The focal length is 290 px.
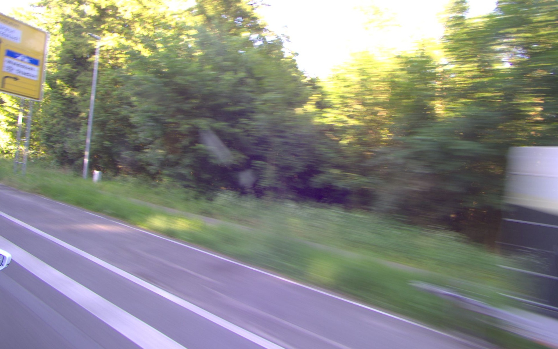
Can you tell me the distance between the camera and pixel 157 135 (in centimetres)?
1230

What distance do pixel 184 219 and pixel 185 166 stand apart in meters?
6.30

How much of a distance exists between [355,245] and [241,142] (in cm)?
776

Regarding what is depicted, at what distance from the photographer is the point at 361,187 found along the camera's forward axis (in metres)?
11.6

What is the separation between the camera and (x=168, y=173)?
14.5 m

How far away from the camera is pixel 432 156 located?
847 centimetres

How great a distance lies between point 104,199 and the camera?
390 inches

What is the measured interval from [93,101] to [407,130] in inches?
700

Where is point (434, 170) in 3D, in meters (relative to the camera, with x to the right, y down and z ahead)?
(4.69, -0.36, 8.73)

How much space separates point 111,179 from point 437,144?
1869 cm

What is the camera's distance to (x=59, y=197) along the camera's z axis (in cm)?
989

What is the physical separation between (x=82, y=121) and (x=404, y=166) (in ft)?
63.9

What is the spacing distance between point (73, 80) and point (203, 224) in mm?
21129

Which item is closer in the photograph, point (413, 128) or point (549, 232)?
point (549, 232)

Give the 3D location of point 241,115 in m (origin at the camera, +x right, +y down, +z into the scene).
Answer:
(-1.82, -3.03, 13.40)

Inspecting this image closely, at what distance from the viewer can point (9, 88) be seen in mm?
11455

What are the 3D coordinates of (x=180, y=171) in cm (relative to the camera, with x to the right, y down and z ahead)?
(-502, -54, 1448)

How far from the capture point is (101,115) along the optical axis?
59.1 feet

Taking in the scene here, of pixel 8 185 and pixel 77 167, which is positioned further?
pixel 77 167

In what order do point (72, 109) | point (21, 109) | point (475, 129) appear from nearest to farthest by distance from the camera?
point (475, 129) < point (72, 109) < point (21, 109)

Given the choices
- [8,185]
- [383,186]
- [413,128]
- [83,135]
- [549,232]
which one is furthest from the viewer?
[83,135]

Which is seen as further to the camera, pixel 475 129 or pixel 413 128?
pixel 413 128

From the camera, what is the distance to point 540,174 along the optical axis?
8.75ft
